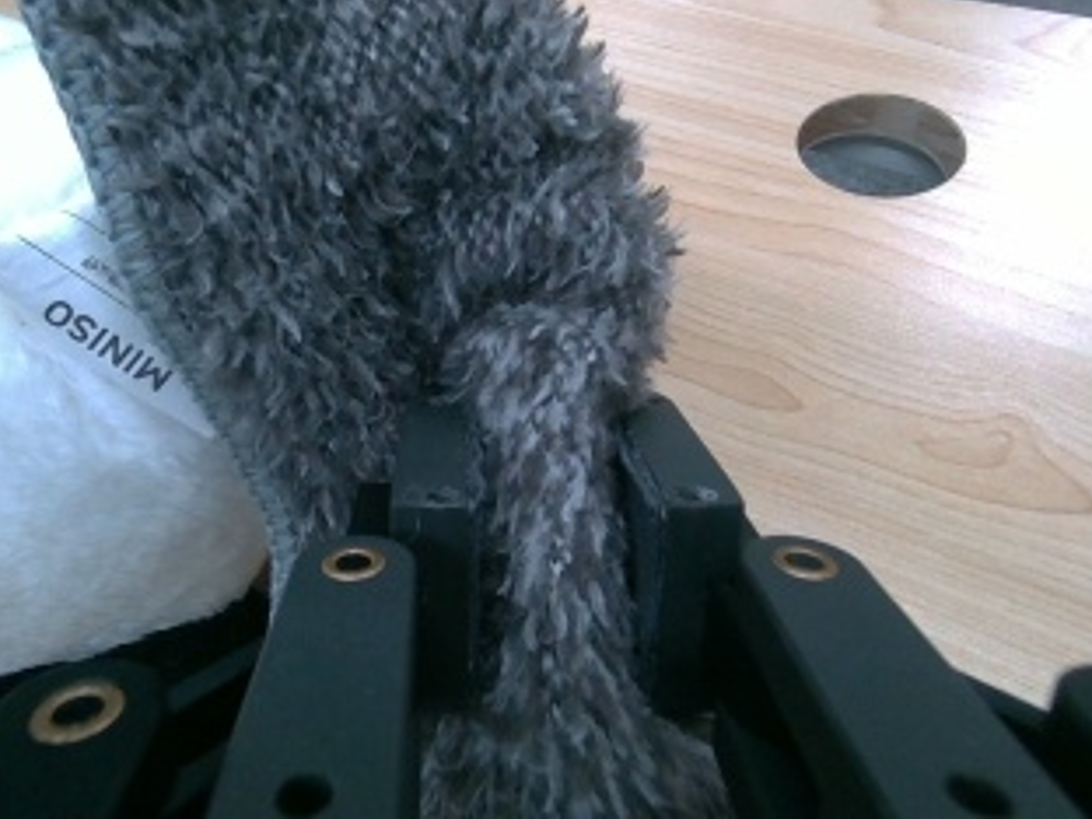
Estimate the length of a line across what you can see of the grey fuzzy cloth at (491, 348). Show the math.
Physical size ≈ 6.2 cm
Endpoints: (233, 448), (671, 279)
Size in pixels = √((671 − 233)² + (448 − 279)²) = 469 px
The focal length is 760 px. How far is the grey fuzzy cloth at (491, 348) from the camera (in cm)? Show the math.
Distance from the camera = focal length × physical size ÷ size in pixels = 760 × 6.2 ÷ 469 = 10.0 cm
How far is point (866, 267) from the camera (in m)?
0.220
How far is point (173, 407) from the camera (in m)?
0.100
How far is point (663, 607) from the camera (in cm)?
7.7
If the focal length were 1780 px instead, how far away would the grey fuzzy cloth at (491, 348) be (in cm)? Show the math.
Distance from the camera = focal length × physical size ÷ size in pixels = 1780 × 6.2 ÷ 469 = 23.5 cm
